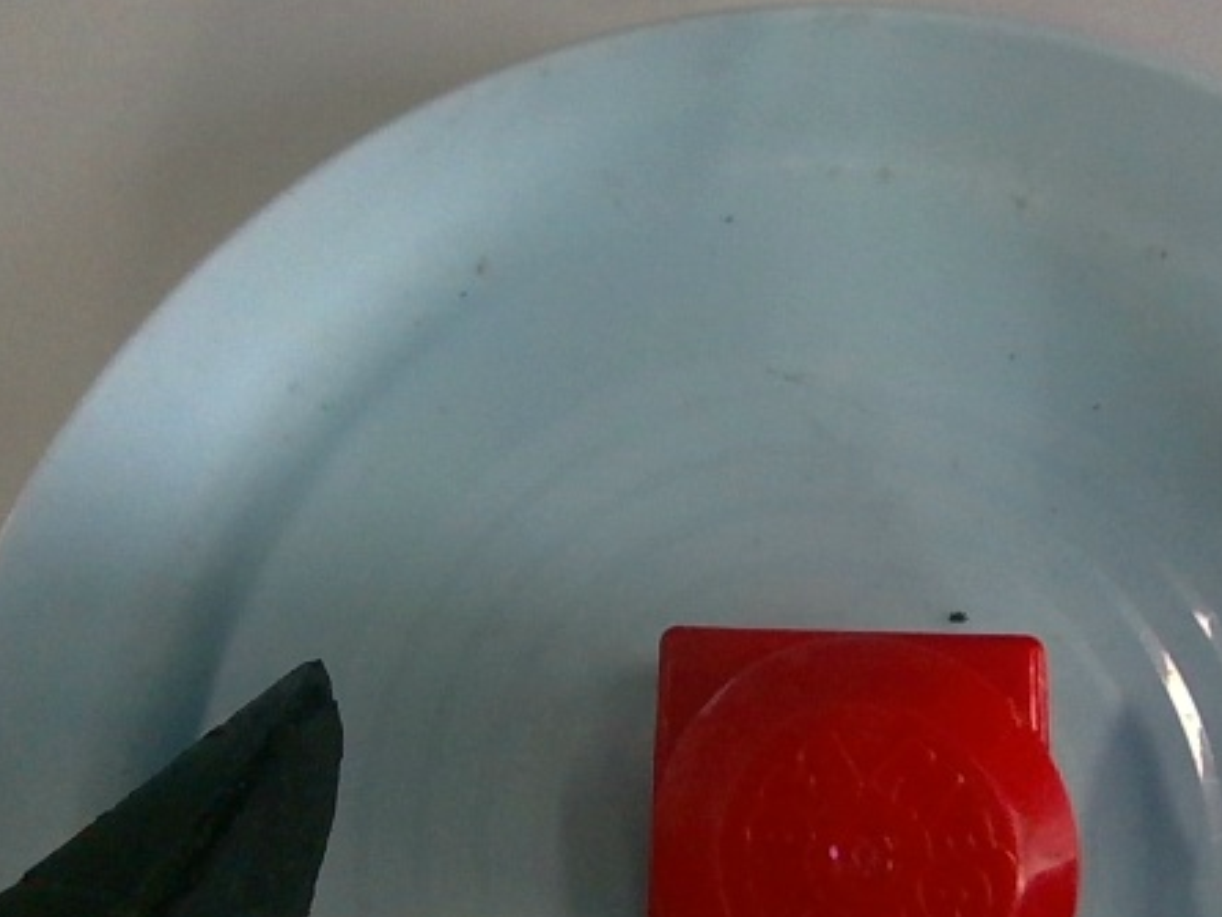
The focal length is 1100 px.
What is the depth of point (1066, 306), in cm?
13.5
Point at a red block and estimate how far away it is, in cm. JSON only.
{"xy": [855, 849], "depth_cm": 7.3}
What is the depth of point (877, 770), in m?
0.075
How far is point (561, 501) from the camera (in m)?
0.133
